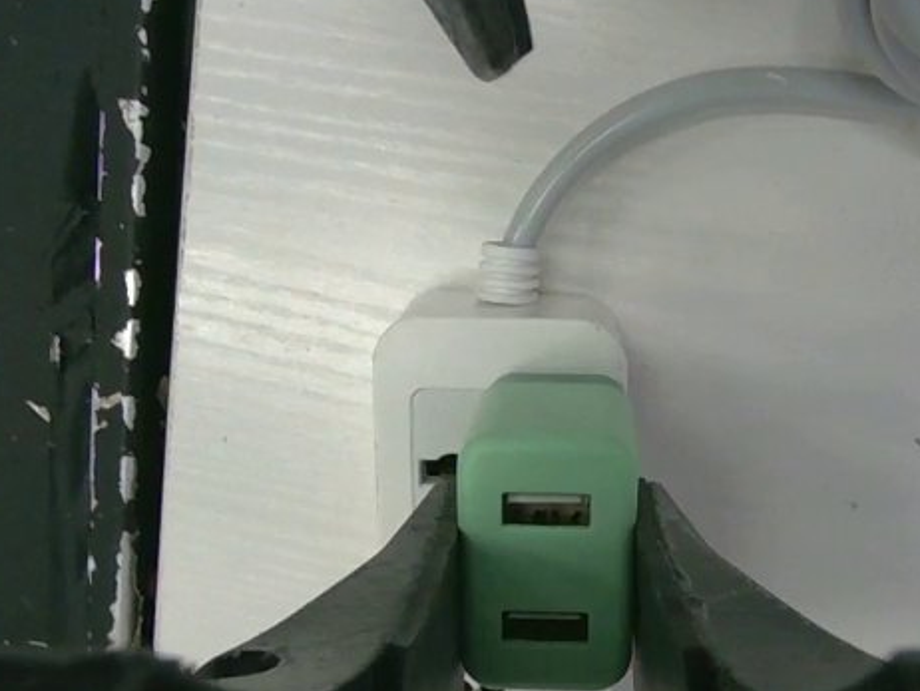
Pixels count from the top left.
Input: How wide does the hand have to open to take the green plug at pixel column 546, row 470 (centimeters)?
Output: That'd be about 2.4 cm.
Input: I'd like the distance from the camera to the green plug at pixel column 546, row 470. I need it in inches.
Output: That's 4.7 in.
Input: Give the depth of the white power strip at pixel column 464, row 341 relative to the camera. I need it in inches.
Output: I'd say 6.4 in.
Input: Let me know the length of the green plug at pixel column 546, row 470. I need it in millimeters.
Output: About 51 mm, I think.
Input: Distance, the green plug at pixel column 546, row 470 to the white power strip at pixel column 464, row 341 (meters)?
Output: I get 0.049 m.
